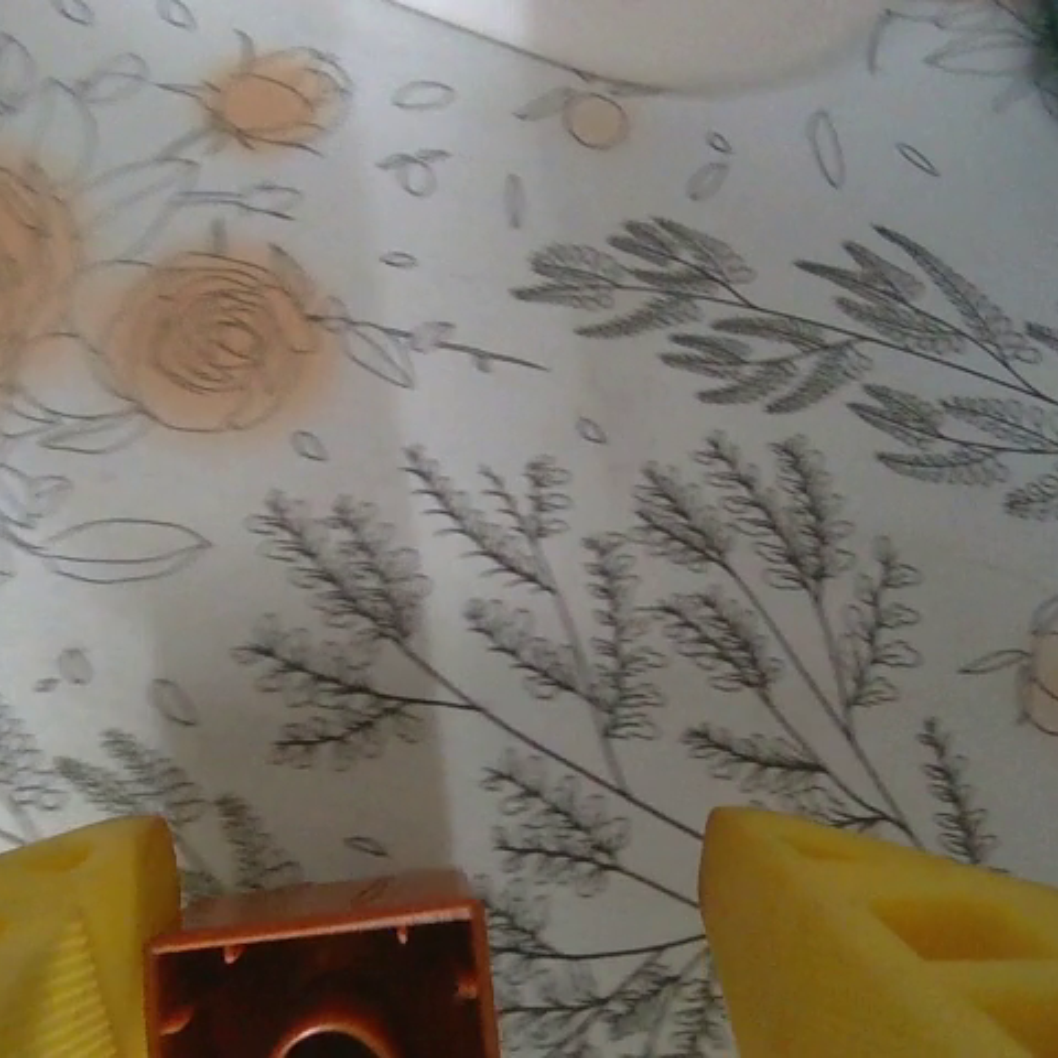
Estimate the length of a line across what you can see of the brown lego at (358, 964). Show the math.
Actual span ≈ 3.2 cm
Opposite edges: (148, 964), (488, 964)
Span in the image = 488 - 148 = 340 px
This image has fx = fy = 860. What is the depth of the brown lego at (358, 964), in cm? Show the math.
Distance from the camera = focal length * actual span / span in the image = 860 * 3.2 / 340 = 8.1 cm
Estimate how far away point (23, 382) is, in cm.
11.5
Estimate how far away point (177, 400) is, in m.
0.12
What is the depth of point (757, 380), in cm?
11.9
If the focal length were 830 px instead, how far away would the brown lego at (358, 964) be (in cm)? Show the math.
Distance from the camera = focal length * actual span / span in the image = 830 * 3.2 / 340 = 7.8 cm
